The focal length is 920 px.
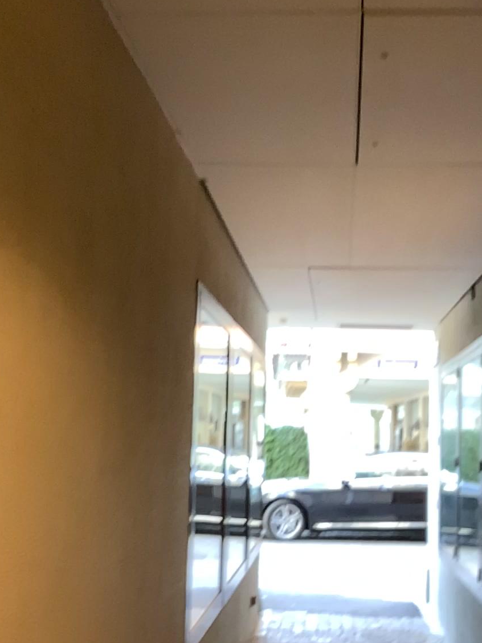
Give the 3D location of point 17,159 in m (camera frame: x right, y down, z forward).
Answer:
(-0.44, -0.31, 1.85)

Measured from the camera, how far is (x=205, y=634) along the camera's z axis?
4.55 metres

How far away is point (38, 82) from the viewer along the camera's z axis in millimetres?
1973

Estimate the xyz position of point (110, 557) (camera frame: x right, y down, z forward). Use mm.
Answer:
(-368, 667, 2577)

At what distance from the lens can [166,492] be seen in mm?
3394

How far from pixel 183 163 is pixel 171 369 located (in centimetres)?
83

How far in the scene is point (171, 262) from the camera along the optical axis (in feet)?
11.2

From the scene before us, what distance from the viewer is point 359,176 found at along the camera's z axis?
12.6 feet

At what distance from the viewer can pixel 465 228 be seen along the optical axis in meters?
4.67

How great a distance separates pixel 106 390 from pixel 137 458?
0.42 metres

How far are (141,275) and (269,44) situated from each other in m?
0.79

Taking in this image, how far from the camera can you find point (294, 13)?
95.5 inches

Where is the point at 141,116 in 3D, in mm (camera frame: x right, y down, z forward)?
(-305, -625, 2892)

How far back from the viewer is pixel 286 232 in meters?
5.04

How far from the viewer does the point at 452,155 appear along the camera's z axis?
3502 mm
